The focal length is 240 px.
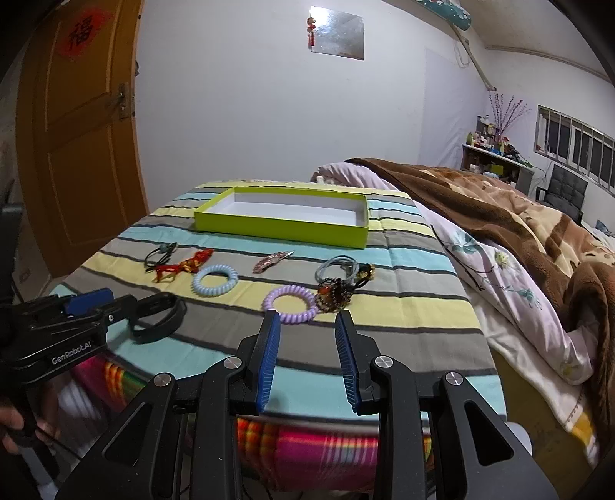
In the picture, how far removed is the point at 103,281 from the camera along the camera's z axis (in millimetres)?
242

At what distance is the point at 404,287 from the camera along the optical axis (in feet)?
0.83

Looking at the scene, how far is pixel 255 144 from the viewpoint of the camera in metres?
1.30

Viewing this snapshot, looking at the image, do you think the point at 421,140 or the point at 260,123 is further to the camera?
the point at 421,140

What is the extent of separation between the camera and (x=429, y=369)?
0.531ft

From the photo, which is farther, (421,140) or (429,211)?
(421,140)

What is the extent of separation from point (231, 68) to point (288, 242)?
132.3 centimetres

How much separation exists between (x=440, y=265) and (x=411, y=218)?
0.505 ft

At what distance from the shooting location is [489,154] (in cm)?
161.1

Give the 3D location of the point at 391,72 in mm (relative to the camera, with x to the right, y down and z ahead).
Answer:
(625, -1362, 1248)

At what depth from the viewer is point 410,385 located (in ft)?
0.21

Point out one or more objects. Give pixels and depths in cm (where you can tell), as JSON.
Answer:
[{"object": "purple coil bracelet", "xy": [290, 304]}, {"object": "green box", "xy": [282, 225], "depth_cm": 32.8}]

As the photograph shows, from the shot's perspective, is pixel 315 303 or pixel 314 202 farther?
pixel 314 202

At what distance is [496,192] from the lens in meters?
0.84

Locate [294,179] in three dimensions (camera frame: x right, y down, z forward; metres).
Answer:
(-0.075, -0.520, 1.500)

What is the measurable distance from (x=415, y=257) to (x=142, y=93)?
1574 mm

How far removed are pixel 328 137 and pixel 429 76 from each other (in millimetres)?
1149

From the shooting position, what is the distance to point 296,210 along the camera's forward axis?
1.436 ft
